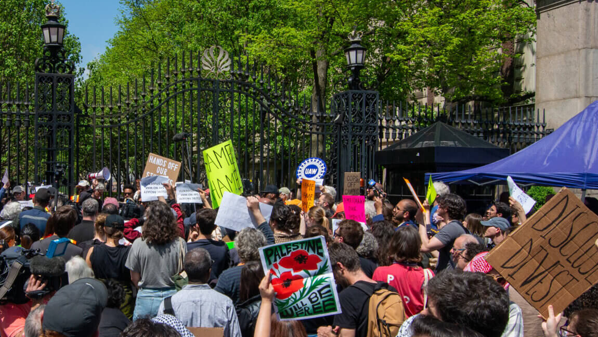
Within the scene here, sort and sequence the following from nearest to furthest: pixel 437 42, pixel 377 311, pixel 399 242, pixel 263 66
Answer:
pixel 377 311 → pixel 399 242 → pixel 263 66 → pixel 437 42

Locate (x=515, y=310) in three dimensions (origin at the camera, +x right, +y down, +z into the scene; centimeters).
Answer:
(141, 94, 493)

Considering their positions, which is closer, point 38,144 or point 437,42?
point 38,144

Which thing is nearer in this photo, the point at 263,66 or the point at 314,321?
the point at 314,321

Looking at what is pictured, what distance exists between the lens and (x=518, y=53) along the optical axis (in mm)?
29078

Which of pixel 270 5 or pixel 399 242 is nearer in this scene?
pixel 399 242

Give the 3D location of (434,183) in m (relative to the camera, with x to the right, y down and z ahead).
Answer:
(1.97, 0.22, 11.00)

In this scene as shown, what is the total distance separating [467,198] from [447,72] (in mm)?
7256

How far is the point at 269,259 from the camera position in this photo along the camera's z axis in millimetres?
4611

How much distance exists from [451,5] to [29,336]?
67.8 ft

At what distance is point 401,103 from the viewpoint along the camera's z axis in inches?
779

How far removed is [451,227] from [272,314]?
4.04 m

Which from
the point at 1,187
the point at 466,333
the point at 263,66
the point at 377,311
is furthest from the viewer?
the point at 263,66

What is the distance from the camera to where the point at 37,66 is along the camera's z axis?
479 inches

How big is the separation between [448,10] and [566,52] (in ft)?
23.3

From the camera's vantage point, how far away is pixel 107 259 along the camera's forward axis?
6.43 m

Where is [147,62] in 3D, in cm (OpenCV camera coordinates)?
(-709, -496, 3255)

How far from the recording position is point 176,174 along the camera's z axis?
1084 centimetres

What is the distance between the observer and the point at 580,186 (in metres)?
10.8

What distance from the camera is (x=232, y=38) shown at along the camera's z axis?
2851 centimetres

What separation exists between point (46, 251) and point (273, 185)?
4963 millimetres

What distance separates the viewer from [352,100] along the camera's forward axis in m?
14.7

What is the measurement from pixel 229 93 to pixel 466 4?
10809mm
